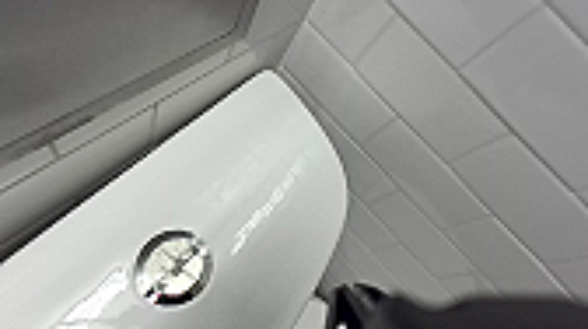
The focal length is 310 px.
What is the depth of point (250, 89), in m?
0.381
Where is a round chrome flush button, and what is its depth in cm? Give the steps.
Location: (173, 260)
Edges: (138, 267), (211, 267)
Size in pixels = 211 - 138 = 73 px
Actual size ~ 6.1 cm
Depth = focal length * actual size / size in pixels = 310 * 6.1 / 73 = 25.9 cm
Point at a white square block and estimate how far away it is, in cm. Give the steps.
Location: (544, 215)
Edges: (506, 223), (551, 178)
Size in pixels = sqrt((551 - 506)**2 + (223 - 178)**2) = 64 px
Actual size ~ 6.8 cm
Depth = focal length * actual size / size in pixels = 310 * 6.8 / 64 = 32.9 cm
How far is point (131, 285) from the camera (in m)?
0.256
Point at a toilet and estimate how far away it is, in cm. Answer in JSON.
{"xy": [194, 246], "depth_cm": 28.6}
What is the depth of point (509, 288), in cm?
41.1
